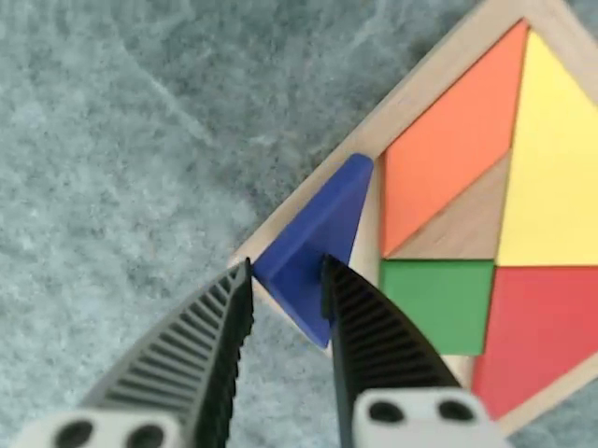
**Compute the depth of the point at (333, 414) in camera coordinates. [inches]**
6.5 in

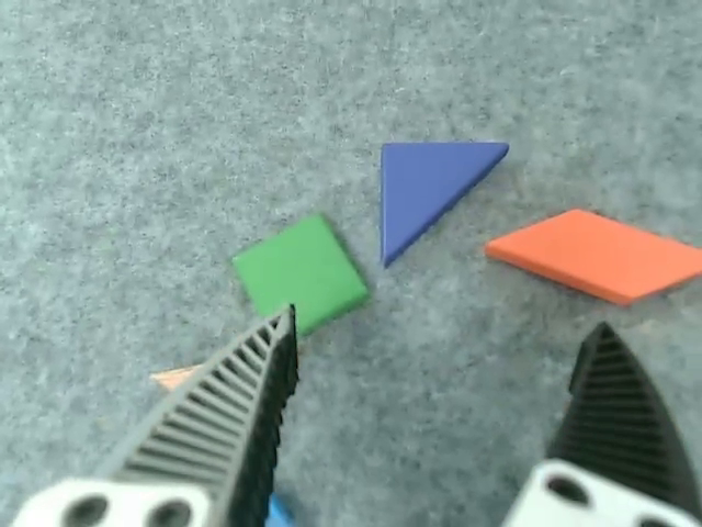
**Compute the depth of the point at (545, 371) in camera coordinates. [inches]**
6.1 in

